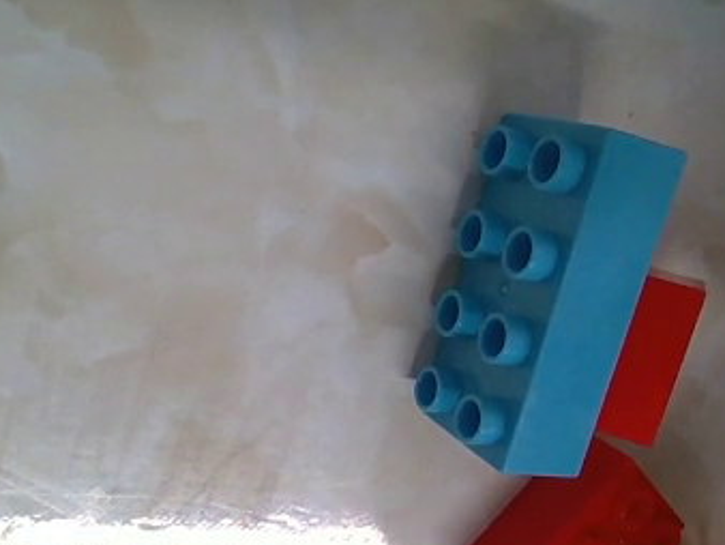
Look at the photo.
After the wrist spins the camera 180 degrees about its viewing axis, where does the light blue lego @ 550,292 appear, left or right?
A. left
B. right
A
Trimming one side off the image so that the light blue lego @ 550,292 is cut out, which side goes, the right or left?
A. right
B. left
A
